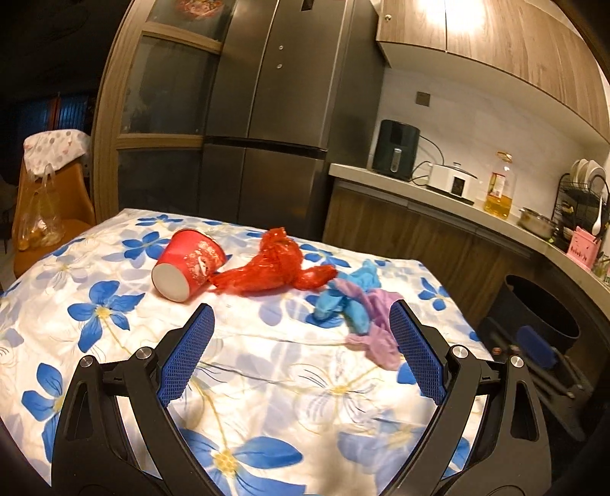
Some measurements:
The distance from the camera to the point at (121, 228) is 34.8 cm.
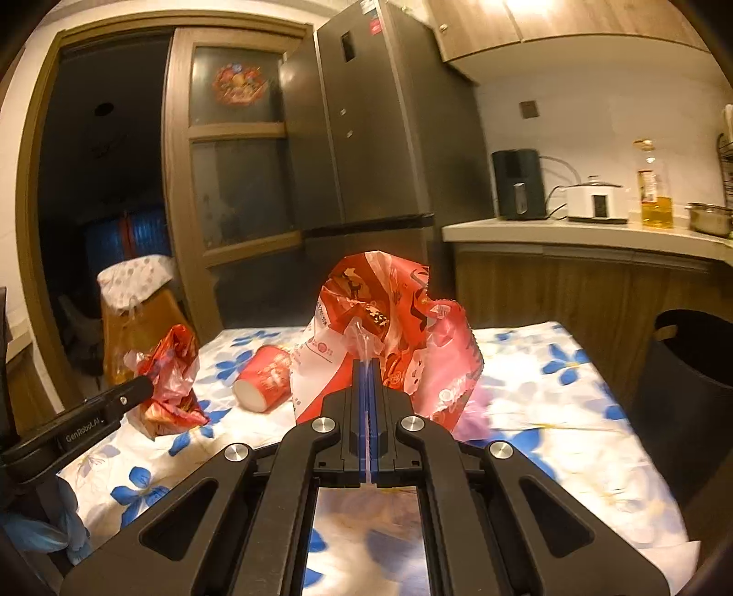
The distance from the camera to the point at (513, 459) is 6.1 cm.
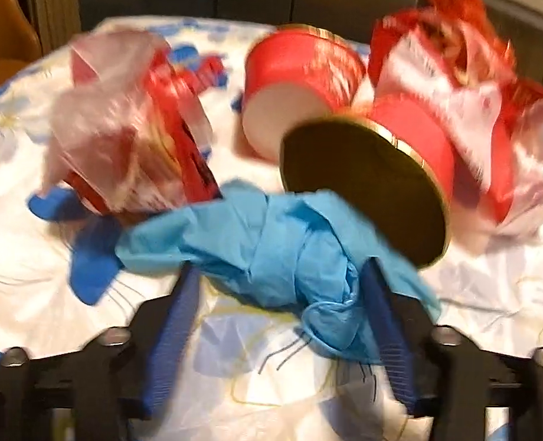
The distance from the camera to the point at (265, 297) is 12.7 cm.
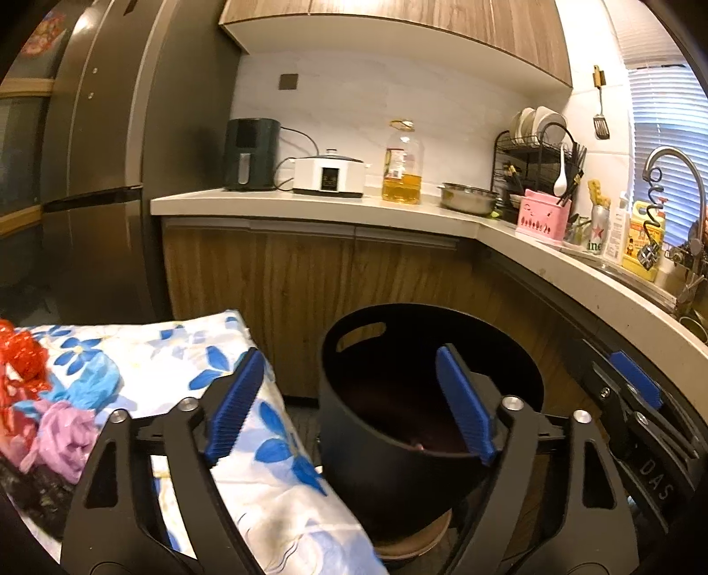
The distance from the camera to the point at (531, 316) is 45.4 cm.
